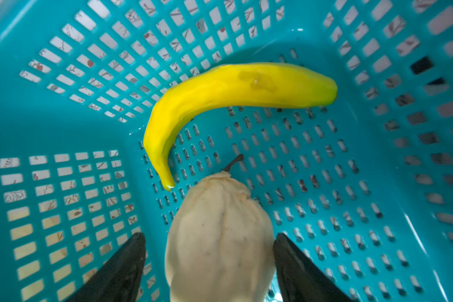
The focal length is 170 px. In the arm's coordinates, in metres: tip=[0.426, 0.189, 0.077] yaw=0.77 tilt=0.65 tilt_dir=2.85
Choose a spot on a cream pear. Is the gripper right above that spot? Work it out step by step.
Cream pear: at (219, 222)
Going straight down, the gripper lands at: (208, 243)
Error right in the image ≈ 0.007 m
Error up in the image ≈ 0.010 m
Image right, in the arm's axes = (cos(yaw), sin(yaw)) = (cos(0.77), sin(0.77)) = (0.718, 0.696)
Image up, in the arm's axes = (-sin(yaw), cos(yaw)) = (-0.696, 0.718)
Move = error right * image right + error up * image up = 0.007 * (0.718, 0.696) + 0.010 * (-0.696, 0.718) = (-0.002, 0.012) m
Target = tip + move = (0.426, 0.189) + (-0.002, 0.012) = (0.424, 0.201) m
Distance to move = sqrt((-0.002)^2 + 0.012^2) = 0.012 m
Lined up (within 0.02 m)? 0.012 < 0.02, so yes
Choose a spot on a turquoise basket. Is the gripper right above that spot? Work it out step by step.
Turquoise basket: at (48, 117)
Going straight down, the gripper lands at: (208, 243)
Error right in the image ≈ -0.124 m
Error up in the image ≈ 0.075 m
Image right, in the arm's axes = (cos(yaw), sin(yaw)) = (cos(0.77), sin(0.77)) = (0.718, 0.696)
Image up, in the arm's axes = (-sin(yaw), cos(yaw)) = (-0.696, 0.718)
Move = error right * image right + error up * image up = -0.124 * (0.718, 0.696) + 0.075 * (-0.696, 0.718) = (-0.141, -0.032) m
Target = tip + move = (0.426, 0.189) + (-0.141, -0.032) = (0.285, 0.157) m
Distance to move = sqrt((-0.141)^2 + (-0.032)^2) = 0.145 m
Lined up (within 0.02 m)? 0.145 >= 0.02, so no
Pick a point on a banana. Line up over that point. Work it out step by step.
Banana: at (231, 86)
Going straight down, the gripper lands at: (208, 243)
Error right in the image ≈ 0.011 m
Error up in the image ≈ 0.091 m
Image right, in the arm's axes = (cos(yaw), sin(yaw)) = (cos(0.77), sin(0.77)) = (0.718, 0.696)
Image up, in the arm's axes = (-sin(yaw), cos(yaw)) = (-0.696, 0.718)
Move = error right * image right + error up * image up = 0.011 * (0.718, 0.696) + 0.091 * (-0.696, 0.718) = (-0.055, 0.073) m
Target = tip + move = (0.426, 0.189) + (-0.055, 0.073) = (0.371, 0.262) m
Distance to move = sqrt((-0.055)^2 + 0.073^2) = 0.091 m
Lined up before moving (within 0.02 m)? 0.091 >= 0.02, so no
